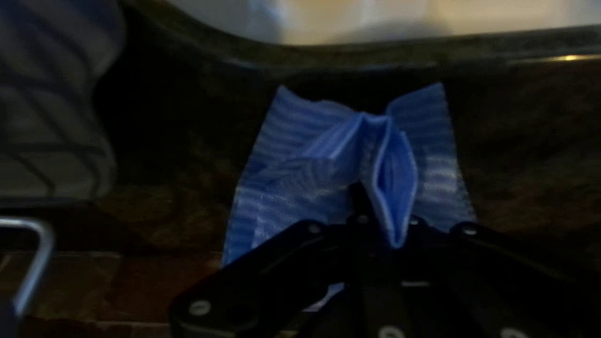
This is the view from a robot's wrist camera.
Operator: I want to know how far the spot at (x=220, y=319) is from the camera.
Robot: Estimated at 0.084 m.
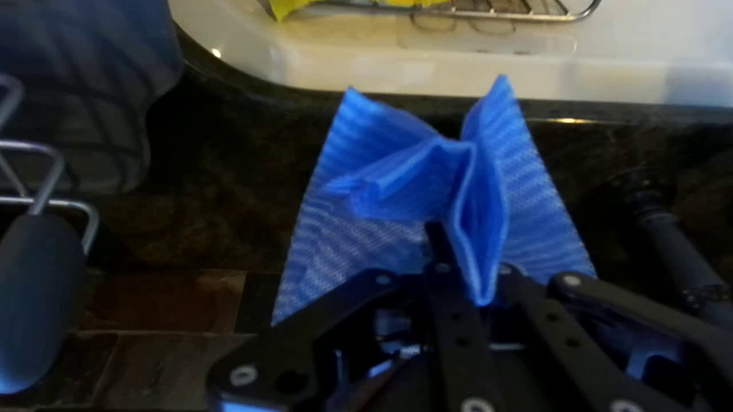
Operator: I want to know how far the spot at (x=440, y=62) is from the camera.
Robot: Estimated at 0.233 m.
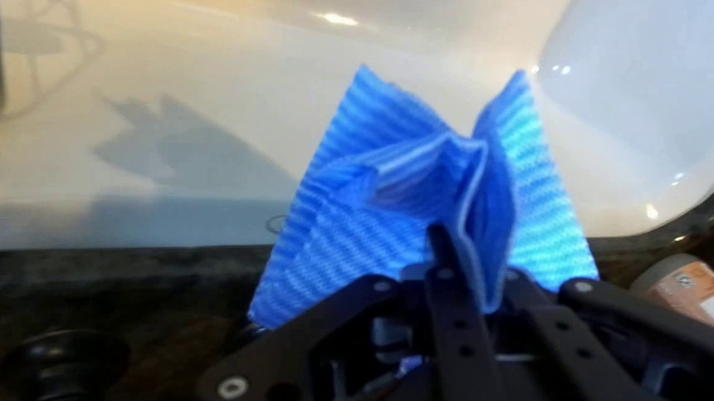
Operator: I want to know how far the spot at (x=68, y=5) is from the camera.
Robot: Estimated at 0.267 m.
